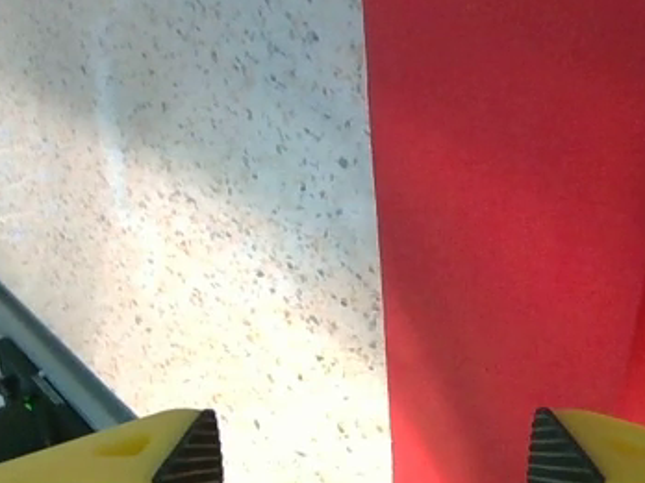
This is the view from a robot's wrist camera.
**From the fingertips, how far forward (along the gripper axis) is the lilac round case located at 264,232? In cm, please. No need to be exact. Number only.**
not found

**how far from the sheet located at 531,97 are the gripper tips right now
In cm, please. No need to be exact. Number only.**
9

